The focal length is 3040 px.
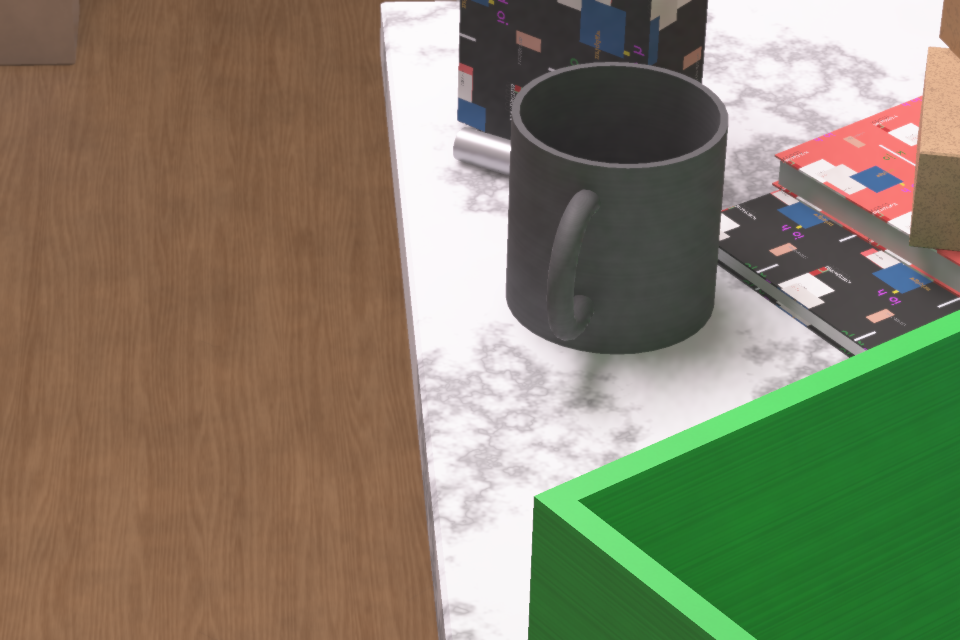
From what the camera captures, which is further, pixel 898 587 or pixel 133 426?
pixel 133 426

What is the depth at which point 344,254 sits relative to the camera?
268.1 centimetres

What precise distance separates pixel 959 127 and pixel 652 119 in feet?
0.39

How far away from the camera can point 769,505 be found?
29.64 inches

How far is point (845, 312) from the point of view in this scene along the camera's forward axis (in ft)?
3.83

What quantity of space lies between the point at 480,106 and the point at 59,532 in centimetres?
112.2

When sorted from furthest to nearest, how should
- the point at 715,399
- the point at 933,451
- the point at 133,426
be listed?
the point at 133,426 → the point at 715,399 → the point at 933,451

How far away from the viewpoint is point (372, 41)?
3.02 metres

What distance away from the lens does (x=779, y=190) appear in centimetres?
124.2

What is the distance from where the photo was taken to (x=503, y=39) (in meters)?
1.26

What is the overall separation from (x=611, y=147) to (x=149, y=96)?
176.4 centimetres

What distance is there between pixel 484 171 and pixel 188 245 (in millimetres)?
1444

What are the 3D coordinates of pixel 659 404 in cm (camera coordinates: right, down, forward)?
(6.7, 3.1, 112.7)

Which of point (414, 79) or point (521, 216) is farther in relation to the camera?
point (414, 79)

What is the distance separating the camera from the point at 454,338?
3.808 feet

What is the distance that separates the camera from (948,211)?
3.833 ft

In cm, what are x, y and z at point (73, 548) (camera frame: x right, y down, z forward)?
(-31.0, 17.4, 231.6)

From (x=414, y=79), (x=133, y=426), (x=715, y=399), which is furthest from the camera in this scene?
(x=133, y=426)

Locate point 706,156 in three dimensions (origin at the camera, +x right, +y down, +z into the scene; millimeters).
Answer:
(84, -60, 1123)

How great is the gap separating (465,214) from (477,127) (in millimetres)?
70

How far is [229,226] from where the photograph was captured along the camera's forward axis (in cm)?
271.7

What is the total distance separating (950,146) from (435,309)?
20.7 cm
